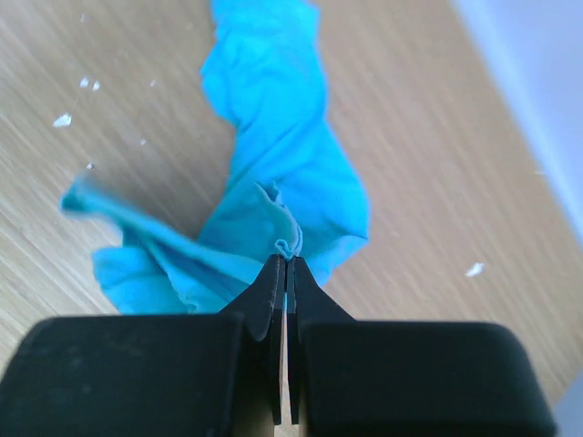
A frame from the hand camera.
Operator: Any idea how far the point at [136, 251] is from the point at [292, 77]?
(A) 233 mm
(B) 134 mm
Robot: (A) 233 mm
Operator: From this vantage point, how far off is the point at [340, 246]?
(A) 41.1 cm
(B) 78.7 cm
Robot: (A) 41.1 cm
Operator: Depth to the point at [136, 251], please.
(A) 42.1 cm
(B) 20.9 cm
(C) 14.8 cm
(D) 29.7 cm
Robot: (D) 29.7 cm
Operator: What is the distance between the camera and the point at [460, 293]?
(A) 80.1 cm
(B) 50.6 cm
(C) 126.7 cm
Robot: (B) 50.6 cm
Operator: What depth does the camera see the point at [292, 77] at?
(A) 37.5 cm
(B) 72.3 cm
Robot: (A) 37.5 cm
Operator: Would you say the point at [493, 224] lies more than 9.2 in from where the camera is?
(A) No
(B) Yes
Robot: (B) Yes
